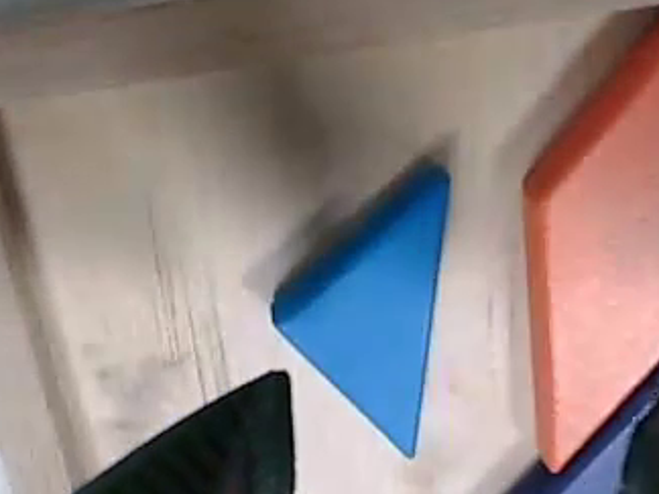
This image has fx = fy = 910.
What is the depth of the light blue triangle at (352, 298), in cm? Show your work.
Actual span ≈ 2.6 cm
Endpoints: (275, 288), (434, 310)
Apparent span = √((434 - 275)² + (310 - 288)²) = 161 px
Distance = focal length · actual span / apparent span = 910 · 2.6 / 161 = 14.7 cm
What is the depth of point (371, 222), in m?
0.14
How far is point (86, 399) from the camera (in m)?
0.15
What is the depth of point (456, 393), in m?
0.16
